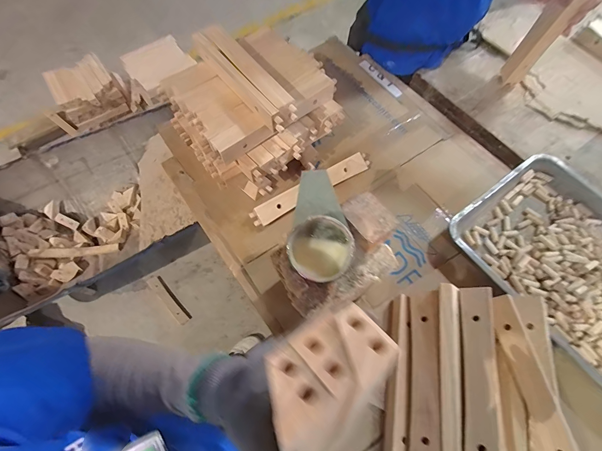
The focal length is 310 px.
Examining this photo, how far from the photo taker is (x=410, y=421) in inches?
17.03

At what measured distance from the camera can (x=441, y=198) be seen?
0.64 metres

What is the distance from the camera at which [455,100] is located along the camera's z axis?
72.9 centimetres

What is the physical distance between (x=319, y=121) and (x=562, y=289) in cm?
51.4

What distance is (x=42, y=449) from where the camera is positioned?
0.17 meters

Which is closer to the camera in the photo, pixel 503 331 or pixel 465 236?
pixel 503 331

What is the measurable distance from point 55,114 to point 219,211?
149.4 cm

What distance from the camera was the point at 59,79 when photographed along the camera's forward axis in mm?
1405

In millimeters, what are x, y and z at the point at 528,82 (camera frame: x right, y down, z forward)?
(546, -342, 736)

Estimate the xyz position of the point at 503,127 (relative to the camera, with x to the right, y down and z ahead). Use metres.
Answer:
(0.456, -0.220, 0.692)

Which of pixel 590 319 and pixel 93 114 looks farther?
pixel 93 114

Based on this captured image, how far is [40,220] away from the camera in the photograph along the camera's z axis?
1.25m

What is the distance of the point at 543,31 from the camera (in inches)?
24.35

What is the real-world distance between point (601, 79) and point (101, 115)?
6.047ft

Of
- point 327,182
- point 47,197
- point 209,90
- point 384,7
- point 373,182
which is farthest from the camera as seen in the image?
point 47,197

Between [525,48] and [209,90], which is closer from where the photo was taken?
[209,90]

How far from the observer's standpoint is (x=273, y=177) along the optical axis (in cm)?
64.6

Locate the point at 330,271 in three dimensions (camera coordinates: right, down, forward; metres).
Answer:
(0.039, 0.061, 0.399)

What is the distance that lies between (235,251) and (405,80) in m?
0.61

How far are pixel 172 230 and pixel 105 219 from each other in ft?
1.42

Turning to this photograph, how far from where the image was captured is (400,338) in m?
0.48

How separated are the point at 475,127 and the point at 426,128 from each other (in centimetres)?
11.7

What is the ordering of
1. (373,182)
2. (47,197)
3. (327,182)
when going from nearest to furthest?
(327,182) → (373,182) → (47,197)
